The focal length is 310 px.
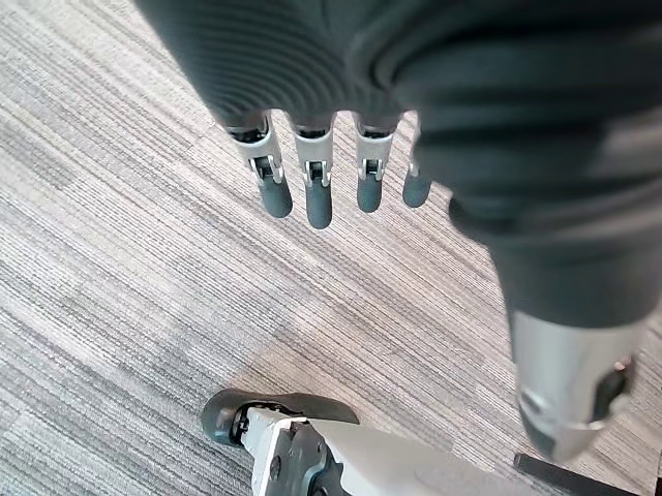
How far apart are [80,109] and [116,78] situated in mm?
62

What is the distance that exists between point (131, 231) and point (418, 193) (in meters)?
0.382

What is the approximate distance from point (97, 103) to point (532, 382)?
0.539 m

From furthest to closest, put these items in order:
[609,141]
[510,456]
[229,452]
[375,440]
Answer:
[510,456] > [229,452] > [375,440] > [609,141]

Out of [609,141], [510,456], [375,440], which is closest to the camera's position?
[609,141]

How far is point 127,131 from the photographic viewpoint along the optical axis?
407 mm

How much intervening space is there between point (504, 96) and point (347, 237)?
16.24 inches

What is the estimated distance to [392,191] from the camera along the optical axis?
0.489 meters

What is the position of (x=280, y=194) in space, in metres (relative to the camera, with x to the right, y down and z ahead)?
(-0.029, -0.030, 0.151)

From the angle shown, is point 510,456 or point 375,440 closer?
point 375,440

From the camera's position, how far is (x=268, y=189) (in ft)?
0.479

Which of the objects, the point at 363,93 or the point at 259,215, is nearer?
the point at 363,93

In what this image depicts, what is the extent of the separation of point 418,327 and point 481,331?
104 mm

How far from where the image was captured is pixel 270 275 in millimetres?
418

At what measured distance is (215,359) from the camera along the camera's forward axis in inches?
15.08

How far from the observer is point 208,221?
16.31 inches

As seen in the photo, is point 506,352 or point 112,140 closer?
point 112,140

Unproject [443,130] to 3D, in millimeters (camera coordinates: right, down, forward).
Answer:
(17, -21, 51)

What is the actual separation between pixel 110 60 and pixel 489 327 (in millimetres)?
655

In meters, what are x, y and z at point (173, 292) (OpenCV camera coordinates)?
(-0.210, 0.047, 0.389)

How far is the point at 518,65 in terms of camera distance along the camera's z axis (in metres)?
0.040

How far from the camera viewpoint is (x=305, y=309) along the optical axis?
0.418m

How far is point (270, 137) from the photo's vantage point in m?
0.120
